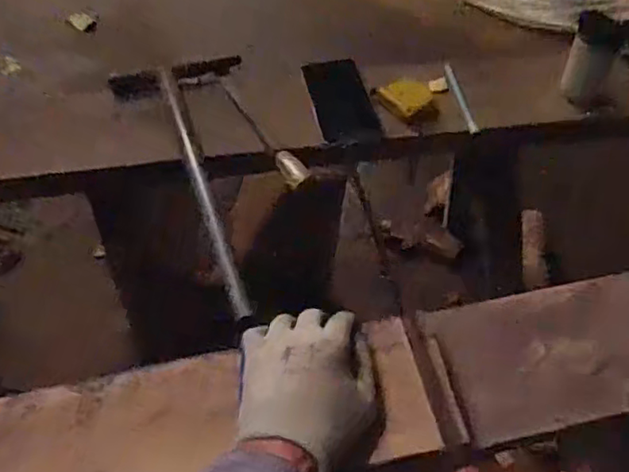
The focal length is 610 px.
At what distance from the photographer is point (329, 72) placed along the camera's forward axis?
0.789 meters

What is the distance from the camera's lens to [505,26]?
2.564 ft

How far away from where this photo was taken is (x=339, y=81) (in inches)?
31.00

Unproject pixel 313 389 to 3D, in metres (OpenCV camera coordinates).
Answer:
(-0.001, 0.107, 0.425)

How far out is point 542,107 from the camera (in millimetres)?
799

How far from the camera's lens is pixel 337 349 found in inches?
17.43

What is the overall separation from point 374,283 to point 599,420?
1.156 feet

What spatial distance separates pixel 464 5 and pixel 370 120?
0.210 meters

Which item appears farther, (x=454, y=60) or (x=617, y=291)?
(x=454, y=60)

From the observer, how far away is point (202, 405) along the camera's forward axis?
486 mm

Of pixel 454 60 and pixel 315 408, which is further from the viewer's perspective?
pixel 454 60

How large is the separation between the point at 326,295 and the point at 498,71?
0.376m

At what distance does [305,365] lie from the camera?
439mm

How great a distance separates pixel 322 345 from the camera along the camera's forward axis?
0.448 metres

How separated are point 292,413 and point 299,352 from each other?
4.7 cm

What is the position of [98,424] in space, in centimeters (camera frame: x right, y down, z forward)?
(-16.6, 14.5, 48.0)

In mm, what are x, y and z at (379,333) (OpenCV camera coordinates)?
(56, 84, 523)

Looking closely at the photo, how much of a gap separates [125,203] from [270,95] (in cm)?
22.1

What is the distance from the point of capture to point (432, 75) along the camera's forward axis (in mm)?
792

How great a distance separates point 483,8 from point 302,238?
1.285 ft

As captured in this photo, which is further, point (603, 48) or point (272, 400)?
point (603, 48)

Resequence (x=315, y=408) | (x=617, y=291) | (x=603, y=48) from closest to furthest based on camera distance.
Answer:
(x=315, y=408)
(x=617, y=291)
(x=603, y=48)

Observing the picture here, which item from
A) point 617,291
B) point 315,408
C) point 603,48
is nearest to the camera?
point 315,408
